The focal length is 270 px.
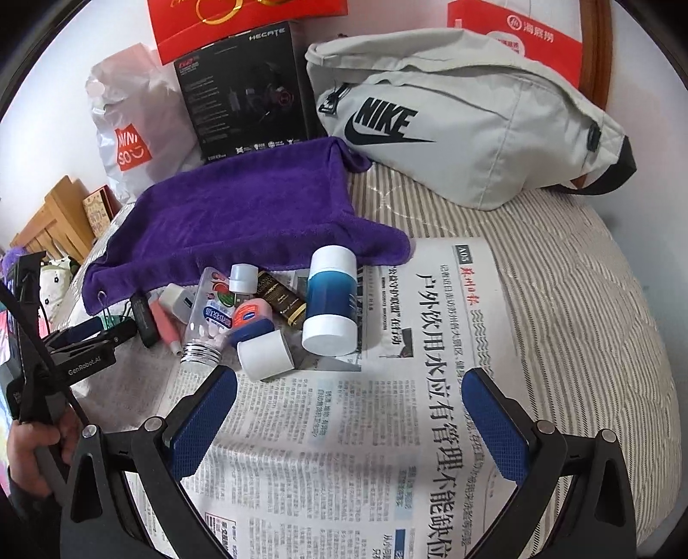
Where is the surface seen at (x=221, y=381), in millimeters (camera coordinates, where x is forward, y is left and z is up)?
(93, 51, -35)

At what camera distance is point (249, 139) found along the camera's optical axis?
1.254 feet

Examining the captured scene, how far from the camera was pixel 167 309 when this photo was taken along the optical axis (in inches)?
7.61

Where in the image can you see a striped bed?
(580, 301)

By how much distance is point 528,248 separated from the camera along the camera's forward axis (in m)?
0.23

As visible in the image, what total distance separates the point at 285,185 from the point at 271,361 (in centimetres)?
24.3

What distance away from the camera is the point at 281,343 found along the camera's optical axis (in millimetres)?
161

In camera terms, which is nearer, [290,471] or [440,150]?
[290,471]

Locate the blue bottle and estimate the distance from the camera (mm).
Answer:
[330, 301], 171 mm

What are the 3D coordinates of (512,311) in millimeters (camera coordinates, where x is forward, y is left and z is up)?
(187, -133, -16)

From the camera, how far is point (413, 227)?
25.5cm

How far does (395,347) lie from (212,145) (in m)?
0.47

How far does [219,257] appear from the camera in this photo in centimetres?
21.4

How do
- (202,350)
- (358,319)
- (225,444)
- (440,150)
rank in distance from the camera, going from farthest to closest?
1. (440,150)
2. (358,319)
3. (202,350)
4. (225,444)

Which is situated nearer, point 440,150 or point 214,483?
point 214,483

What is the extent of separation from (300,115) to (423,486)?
0.47 m

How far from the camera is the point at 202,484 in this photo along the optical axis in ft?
0.39

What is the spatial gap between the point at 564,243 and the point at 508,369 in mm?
195

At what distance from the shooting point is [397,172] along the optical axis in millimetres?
324

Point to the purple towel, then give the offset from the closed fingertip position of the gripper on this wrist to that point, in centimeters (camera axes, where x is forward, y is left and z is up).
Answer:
[241, 211], offset (16.4, 13.3, 13.6)
